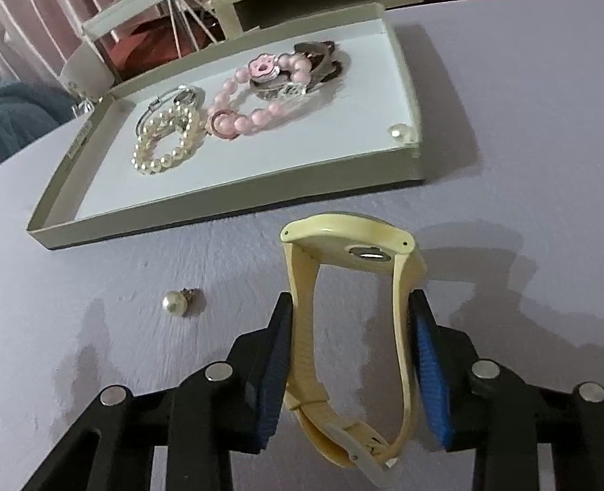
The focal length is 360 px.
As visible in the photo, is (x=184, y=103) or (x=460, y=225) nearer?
(x=460, y=225)

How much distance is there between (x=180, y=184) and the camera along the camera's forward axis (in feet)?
0.767

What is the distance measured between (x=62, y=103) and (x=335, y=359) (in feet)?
4.178

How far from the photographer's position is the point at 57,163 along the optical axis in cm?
34.7

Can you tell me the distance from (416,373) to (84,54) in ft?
2.380

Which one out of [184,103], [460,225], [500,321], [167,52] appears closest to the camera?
[500,321]

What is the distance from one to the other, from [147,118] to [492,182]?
29.7 centimetres

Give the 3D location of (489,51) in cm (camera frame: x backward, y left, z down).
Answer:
(-21.6, -13.6, -14.4)

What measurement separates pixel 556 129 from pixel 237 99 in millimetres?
232

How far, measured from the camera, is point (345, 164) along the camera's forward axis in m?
0.161

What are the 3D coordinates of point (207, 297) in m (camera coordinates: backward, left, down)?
(-0.177, 0.047, 0.026)

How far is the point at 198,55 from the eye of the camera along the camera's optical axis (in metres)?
0.303

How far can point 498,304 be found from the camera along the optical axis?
0.423ft

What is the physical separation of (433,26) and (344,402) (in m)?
0.291

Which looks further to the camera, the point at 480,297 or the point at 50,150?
the point at 50,150

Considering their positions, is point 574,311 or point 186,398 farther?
point 574,311

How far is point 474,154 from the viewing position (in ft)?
0.560

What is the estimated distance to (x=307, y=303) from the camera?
120mm

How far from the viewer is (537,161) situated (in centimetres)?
15.6

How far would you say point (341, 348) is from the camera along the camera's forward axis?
5.60 inches

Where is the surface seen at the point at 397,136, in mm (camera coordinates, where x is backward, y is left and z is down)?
(-184, -50, -58)

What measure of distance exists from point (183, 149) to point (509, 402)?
0.246 metres

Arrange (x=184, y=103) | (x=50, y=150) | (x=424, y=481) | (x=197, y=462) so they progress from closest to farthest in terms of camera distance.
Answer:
(x=197, y=462), (x=424, y=481), (x=184, y=103), (x=50, y=150)
